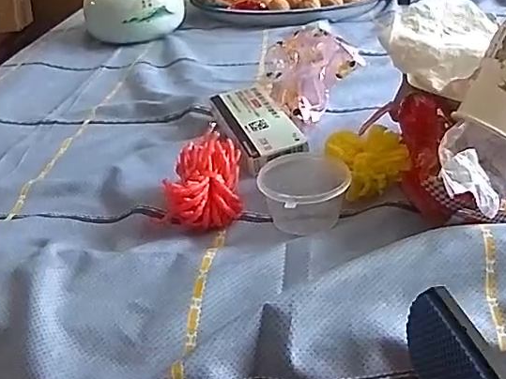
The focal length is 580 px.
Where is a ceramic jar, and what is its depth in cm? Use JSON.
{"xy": [131, 7], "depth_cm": 73.6}
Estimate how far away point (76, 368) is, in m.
0.251
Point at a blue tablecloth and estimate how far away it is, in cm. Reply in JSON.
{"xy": [31, 283], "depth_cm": 29.5}
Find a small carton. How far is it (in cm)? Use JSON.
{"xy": [258, 124], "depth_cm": 43.7}
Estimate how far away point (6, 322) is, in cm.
27.9
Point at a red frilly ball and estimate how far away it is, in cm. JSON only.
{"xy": [205, 185], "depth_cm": 34.6}
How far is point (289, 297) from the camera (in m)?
0.251
